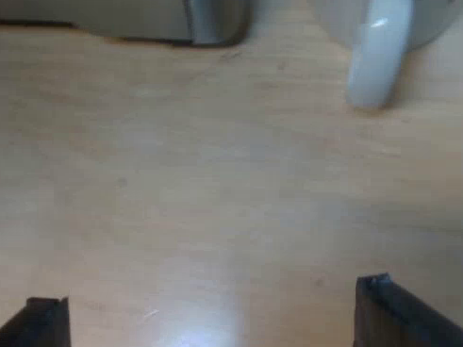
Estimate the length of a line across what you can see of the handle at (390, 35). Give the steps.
Real size ≈ 1.8 cm
Edges: (361, 29), (408, 40)
Size in the image = √((408 − 361)² + (40 − 29)²) = 48 px
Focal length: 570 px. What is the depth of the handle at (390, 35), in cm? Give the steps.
Depth = focal length × real size / size in the image = 570 × 1.8 / 48 = 21.4 cm
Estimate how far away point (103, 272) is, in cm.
30.3
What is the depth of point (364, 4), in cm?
25.6
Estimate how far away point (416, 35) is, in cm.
28.0
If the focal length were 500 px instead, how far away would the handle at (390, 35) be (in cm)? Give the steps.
Depth = focal length × real size / size in the image = 500 × 1.8 / 48 = 18.8 cm
